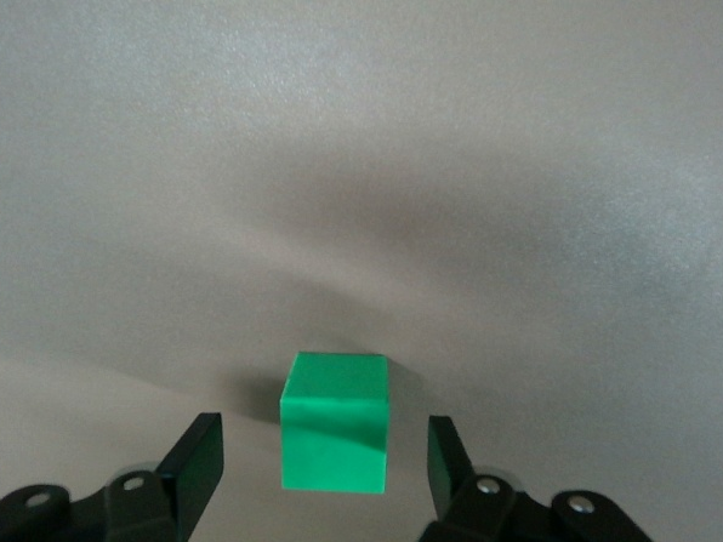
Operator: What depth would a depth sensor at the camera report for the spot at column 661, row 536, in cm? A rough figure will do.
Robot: Approximately 19cm.
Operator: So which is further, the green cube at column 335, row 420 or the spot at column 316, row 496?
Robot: The more distant is the spot at column 316, row 496.
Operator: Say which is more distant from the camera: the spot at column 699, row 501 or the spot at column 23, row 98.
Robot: The spot at column 699, row 501 is farther.
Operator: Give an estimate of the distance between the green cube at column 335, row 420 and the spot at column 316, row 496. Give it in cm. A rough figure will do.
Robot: That's roughly 7cm.
